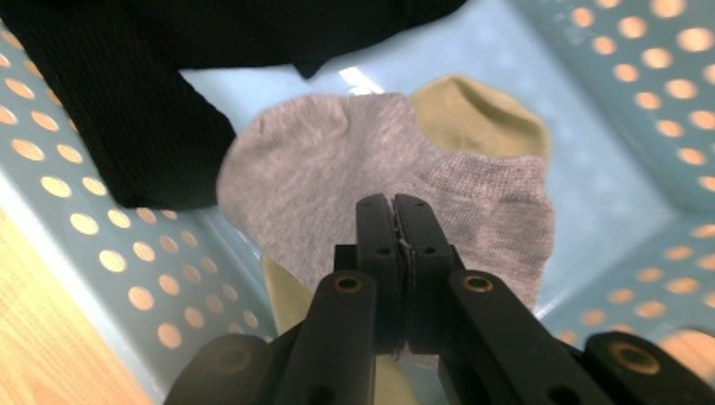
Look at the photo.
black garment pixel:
(110, 102)
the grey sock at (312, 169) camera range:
0.167 metres
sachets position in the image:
not in this picture
